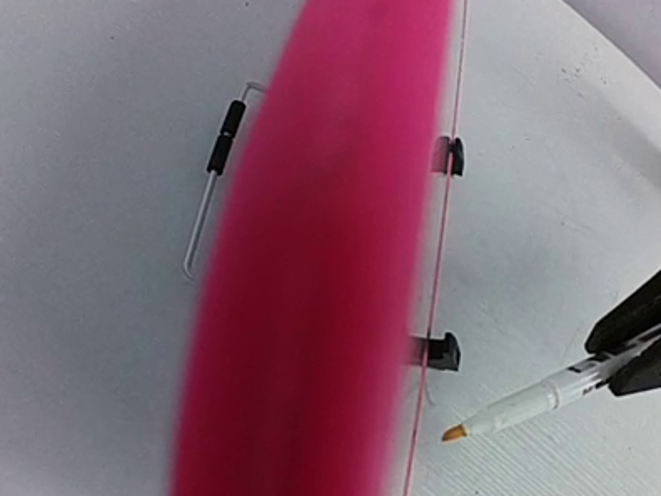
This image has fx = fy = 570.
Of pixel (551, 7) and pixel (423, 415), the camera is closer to pixel (423, 415).
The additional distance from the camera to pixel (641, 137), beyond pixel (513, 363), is 198 mm.
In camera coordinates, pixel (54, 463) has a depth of 249 mm.
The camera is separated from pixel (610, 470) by 348 mm.
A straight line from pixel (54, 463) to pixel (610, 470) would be 357 mm long.
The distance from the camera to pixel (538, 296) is 399 mm.
